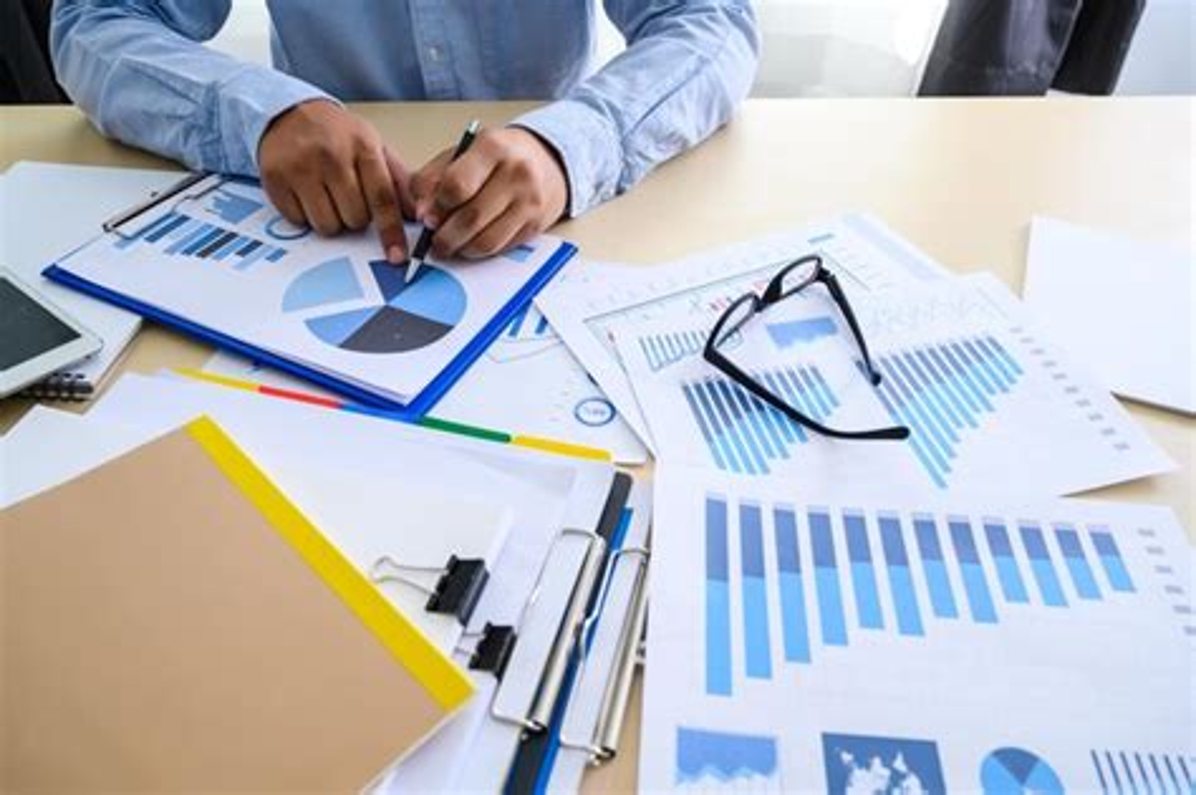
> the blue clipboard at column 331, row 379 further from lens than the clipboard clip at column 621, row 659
yes
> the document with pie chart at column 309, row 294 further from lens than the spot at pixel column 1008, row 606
yes
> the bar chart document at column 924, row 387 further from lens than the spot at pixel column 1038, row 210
no
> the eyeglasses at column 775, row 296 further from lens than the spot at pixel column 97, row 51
no
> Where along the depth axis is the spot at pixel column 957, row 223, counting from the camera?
about 29.2 inches
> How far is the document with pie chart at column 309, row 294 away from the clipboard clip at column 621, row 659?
about 12.1 inches
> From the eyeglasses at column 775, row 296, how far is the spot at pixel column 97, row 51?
about 21.6 inches
